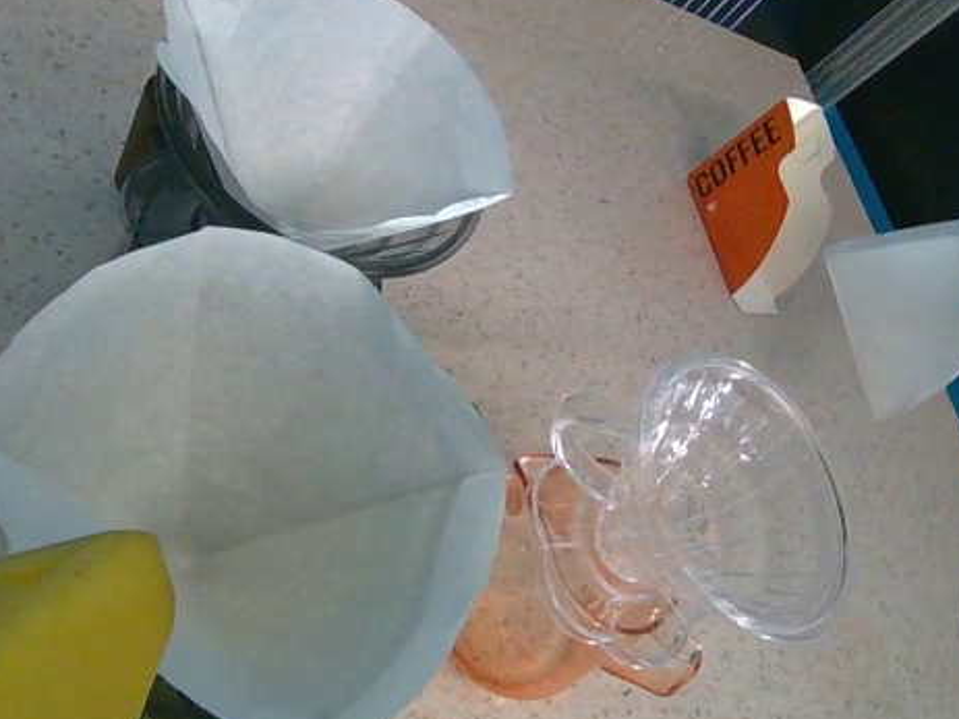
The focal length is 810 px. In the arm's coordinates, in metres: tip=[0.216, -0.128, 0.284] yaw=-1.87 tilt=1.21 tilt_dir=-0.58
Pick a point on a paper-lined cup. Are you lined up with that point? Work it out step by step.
Paper-lined cup: at (204, 475)
Going straight down, the gripper lands at: (283, 696)
Error right in the image ≈ -0.016 m
Error up in the image ≈ 0.057 m
Image right, in the arm's axes = (cos(yaw), sin(yaw)) = (cos(-1.87), sin(-1.87)) = (-0.295, -0.956)
Image up, in the arm's axes = (-sin(yaw), cos(yaw)) = (0.956, -0.295)
Move = error right * image right + error up * image up = -0.016 * (-0.295, -0.956) + 0.057 * (0.956, -0.295) = (0.059, -0.002) m
Target = tip + move = (0.216, -0.128) + (0.059, -0.002) = (0.275, -0.130) m
Distance to move = sqrt(0.059^2 + (-0.002)^2) = 0.059 m
Lined up (within 0.02 m)? 0.059 >= 0.02, so no
